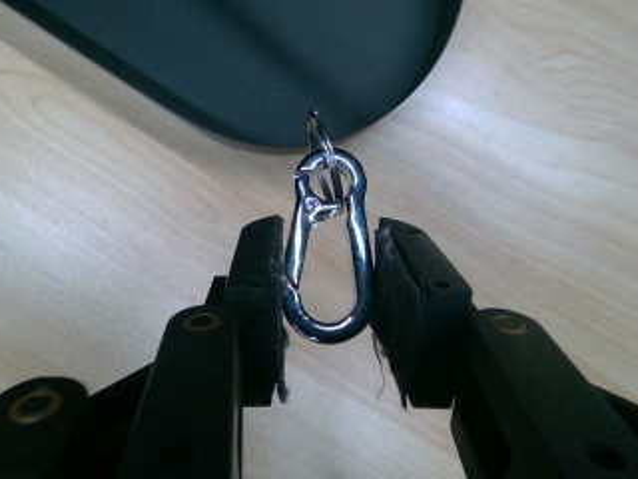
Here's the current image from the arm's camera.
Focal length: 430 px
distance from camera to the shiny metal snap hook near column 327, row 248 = 215 millimetres.
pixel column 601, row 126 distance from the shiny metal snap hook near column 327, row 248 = 149 millimetres.
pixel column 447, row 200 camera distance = 219 millimetres.
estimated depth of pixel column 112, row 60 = 198 millimetres.
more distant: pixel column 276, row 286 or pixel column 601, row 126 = Pixel column 601, row 126.
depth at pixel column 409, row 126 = 214 millimetres.
